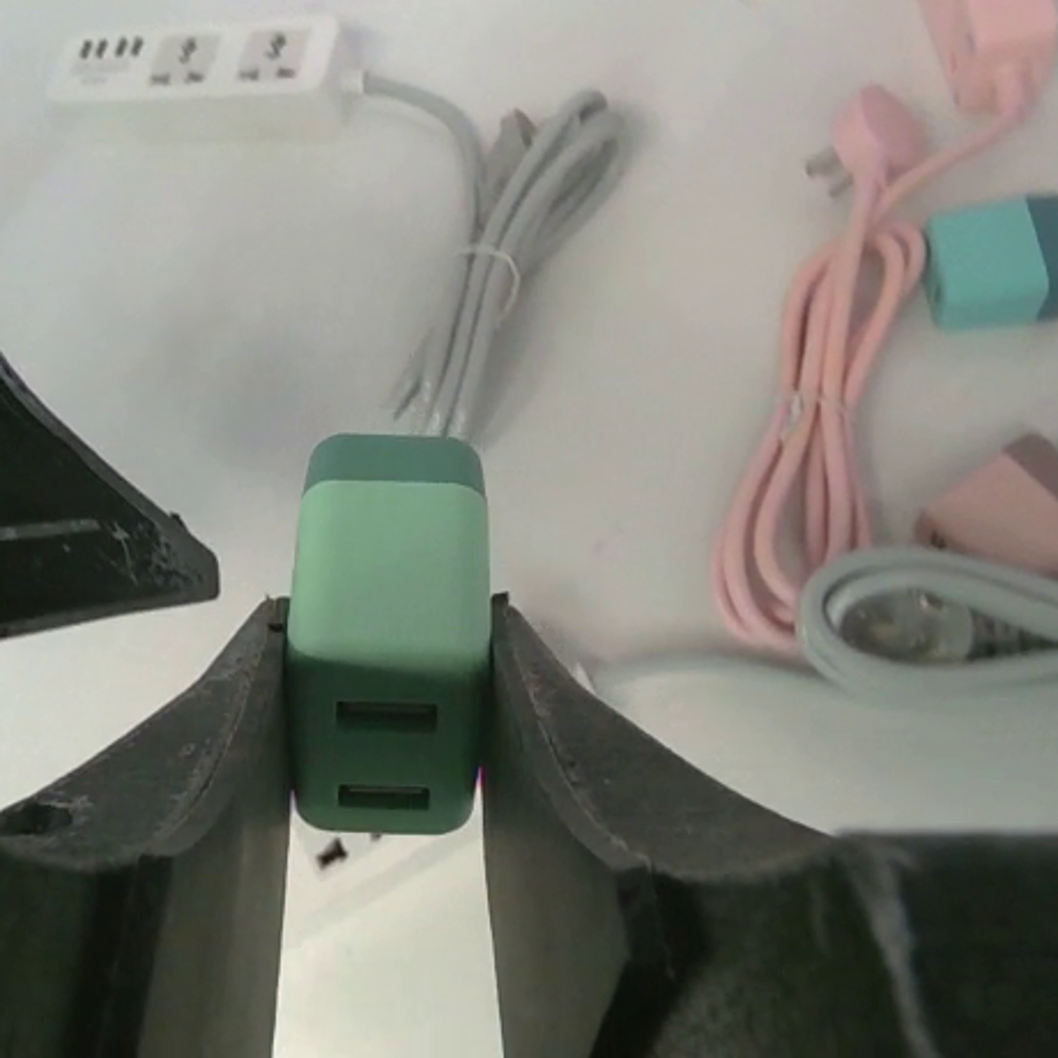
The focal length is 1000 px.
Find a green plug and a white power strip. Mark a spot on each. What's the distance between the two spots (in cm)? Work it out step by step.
Green plug: at (389, 569), depth ~ 13.0 cm
White power strip: at (226, 81), depth ~ 47.9 cm
Gap across the image ~ 23.0 cm
Depth gap = 47.9 - 13.0 = 34.9 cm
Straight-line distance = sqrt(gap across the image**2 + depth gap**2) = sqrt(23.0**2 + 34.9**2) = 41.8 cm
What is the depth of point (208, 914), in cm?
6.5
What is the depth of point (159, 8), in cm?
56.0
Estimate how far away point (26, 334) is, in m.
0.487
